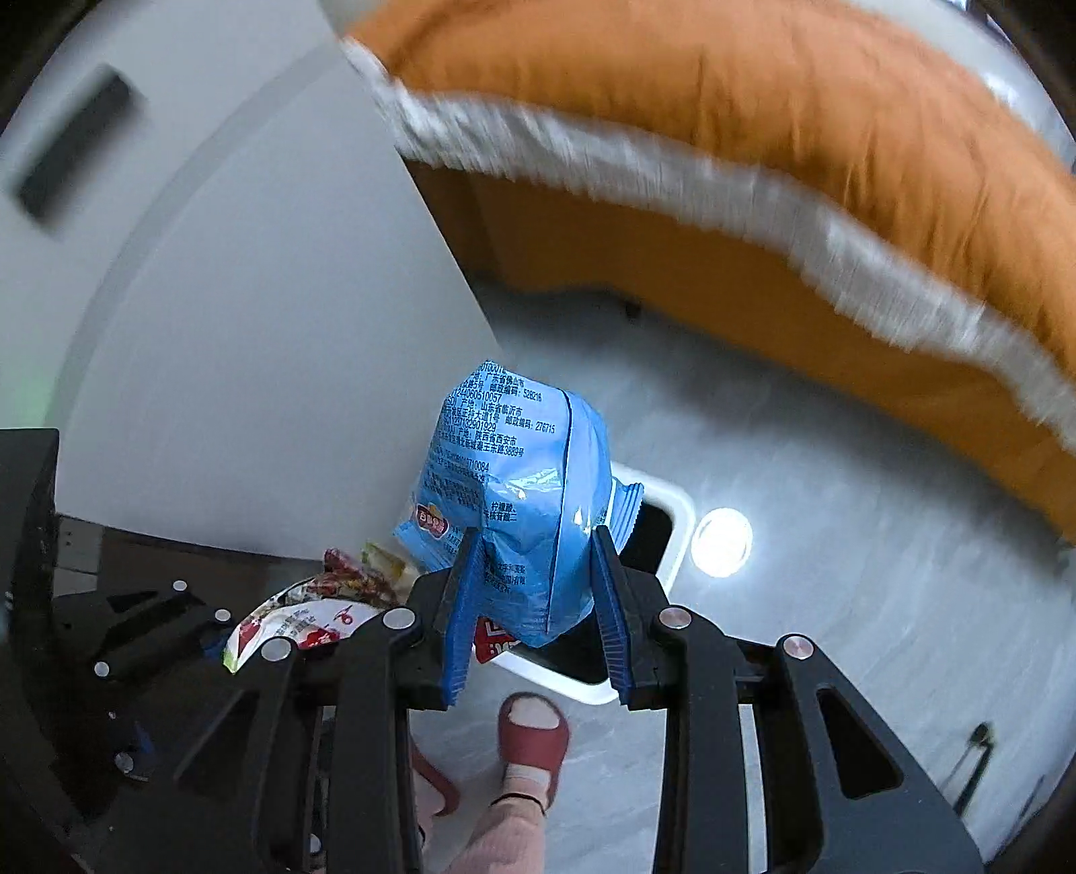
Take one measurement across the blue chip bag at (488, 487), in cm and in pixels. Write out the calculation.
True size ≈ 5.6 cm
Edges: (428, 456), (589, 539)
Size in the image = √((589 - 428)² + (539 - 456)²) = 181 px
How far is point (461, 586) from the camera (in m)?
0.090
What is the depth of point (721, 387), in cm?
66.7
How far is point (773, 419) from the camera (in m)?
0.632
